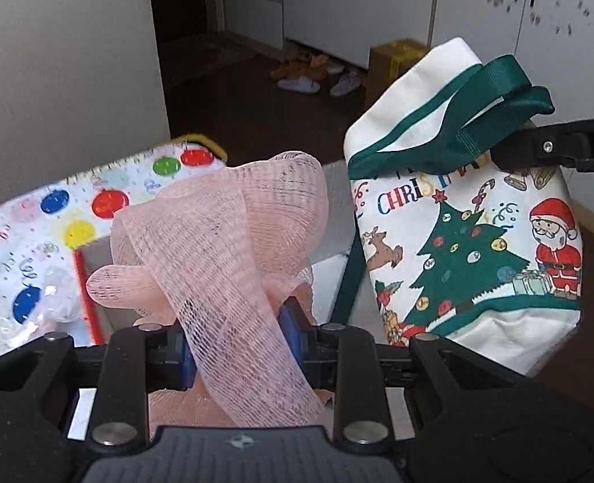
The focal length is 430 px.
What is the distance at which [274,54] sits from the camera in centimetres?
253.7

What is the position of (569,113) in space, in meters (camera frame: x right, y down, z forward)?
(1.076, -0.458, 1.364)

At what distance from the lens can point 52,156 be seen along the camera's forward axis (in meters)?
1.081

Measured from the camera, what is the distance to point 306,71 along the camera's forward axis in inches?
89.82

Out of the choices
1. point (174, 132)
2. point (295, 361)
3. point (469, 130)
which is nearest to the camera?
point (295, 361)

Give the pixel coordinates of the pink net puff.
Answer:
(223,258)

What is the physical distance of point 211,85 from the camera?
7.452 feet

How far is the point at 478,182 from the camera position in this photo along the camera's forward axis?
0.191 metres

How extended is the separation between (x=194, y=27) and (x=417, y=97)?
300.9 cm

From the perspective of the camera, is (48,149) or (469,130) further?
(48,149)

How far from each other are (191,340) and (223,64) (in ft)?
8.668

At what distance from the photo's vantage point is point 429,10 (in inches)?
63.03

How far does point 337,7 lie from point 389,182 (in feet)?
6.895

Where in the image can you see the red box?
[88,304]

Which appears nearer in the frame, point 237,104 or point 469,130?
point 469,130

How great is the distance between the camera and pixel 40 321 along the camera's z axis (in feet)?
0.974

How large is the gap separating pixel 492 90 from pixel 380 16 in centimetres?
193.8

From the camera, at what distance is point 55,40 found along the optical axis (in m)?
0.896

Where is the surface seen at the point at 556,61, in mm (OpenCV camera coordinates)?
(1009, -641, 1302)
